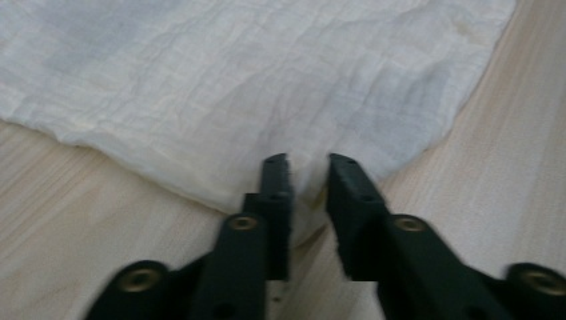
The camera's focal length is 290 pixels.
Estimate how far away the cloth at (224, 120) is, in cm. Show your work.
Actual size ≈ 20.8 cm
Endpoints: (7, 120), (453, 120)
Size in pixels = 453 - 7 = 446 px
Depth = focal length · actual size / size in pixels = 290 · 20.8 / 446 = 13.5 cm
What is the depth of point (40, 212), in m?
0.118
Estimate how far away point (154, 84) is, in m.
0.143
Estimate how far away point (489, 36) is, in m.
0.152
